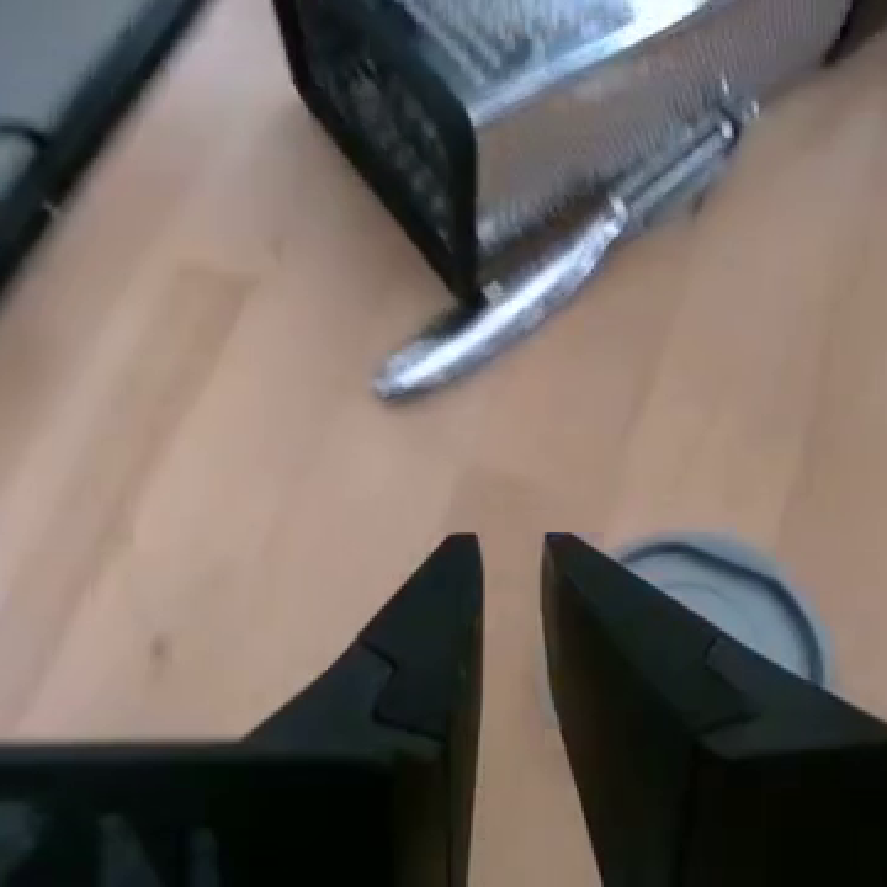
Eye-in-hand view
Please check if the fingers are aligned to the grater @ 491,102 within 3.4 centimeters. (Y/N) N
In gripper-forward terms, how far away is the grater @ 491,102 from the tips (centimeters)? Approx. 13.7 centimeters
